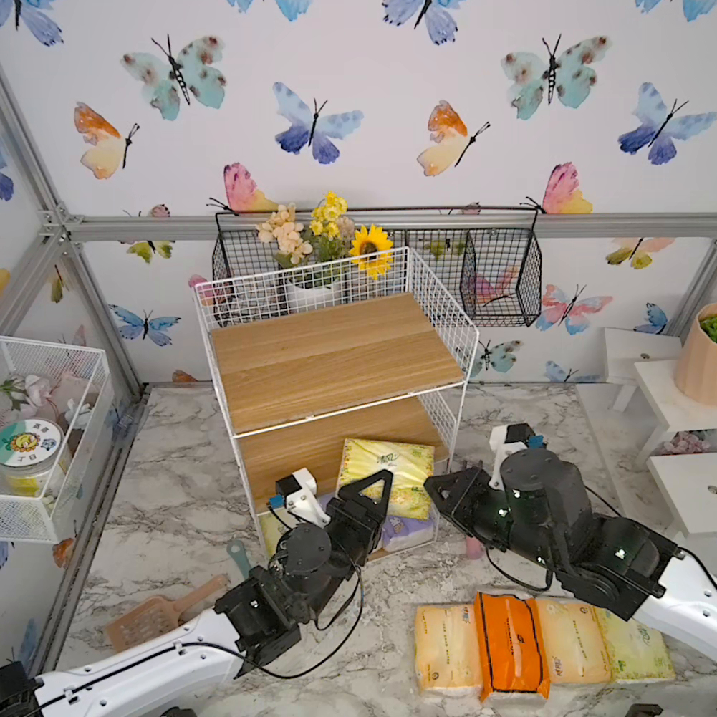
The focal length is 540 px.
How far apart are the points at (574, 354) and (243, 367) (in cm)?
78.2
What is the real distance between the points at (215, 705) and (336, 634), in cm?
20.8
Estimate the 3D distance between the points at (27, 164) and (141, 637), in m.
0.77
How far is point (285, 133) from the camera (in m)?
0.85
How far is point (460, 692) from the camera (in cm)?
79.1
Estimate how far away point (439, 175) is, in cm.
91.1
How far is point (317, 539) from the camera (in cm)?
55.9
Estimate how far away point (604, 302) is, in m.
1.11
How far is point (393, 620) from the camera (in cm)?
89.1
